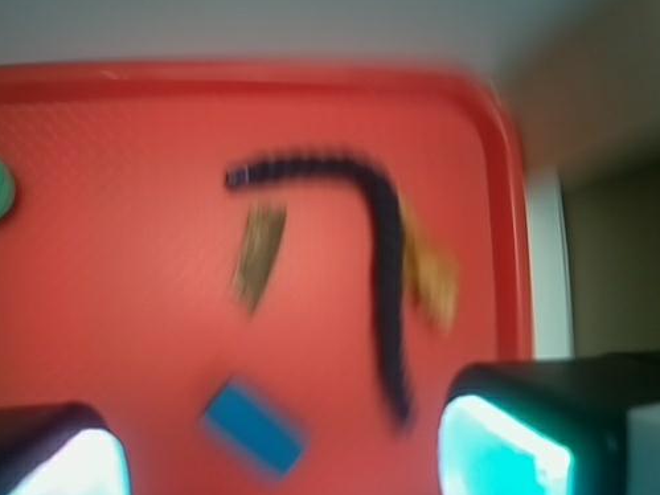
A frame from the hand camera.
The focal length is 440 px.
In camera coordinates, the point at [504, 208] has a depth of 12 inches.
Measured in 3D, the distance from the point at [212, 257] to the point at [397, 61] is 7 inches.
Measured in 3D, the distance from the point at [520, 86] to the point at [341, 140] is 5 inches.
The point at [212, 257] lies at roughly 10 inches from the camera.
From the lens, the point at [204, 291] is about 10 inches away.
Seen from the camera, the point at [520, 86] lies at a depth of 12 inches.
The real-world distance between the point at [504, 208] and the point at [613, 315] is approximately 4 inches.
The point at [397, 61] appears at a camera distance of 12 inches.
